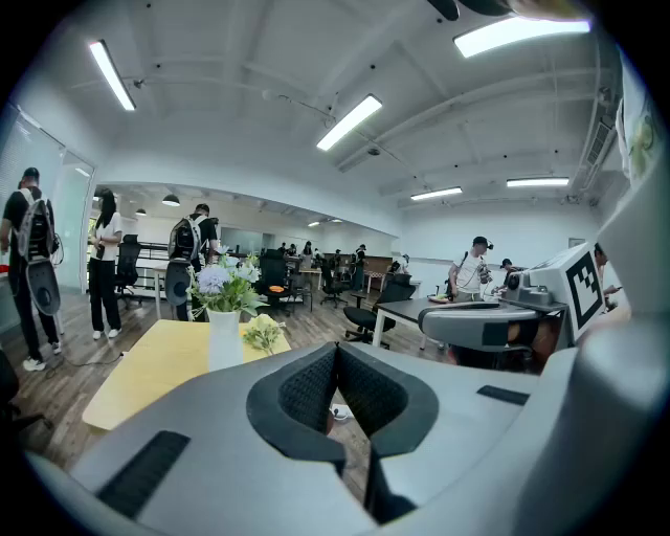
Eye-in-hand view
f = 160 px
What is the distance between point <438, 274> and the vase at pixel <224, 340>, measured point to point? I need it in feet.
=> 19.6 feet
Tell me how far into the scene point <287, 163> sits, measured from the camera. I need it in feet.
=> 10.9 feet
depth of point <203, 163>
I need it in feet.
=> 7.7 feet
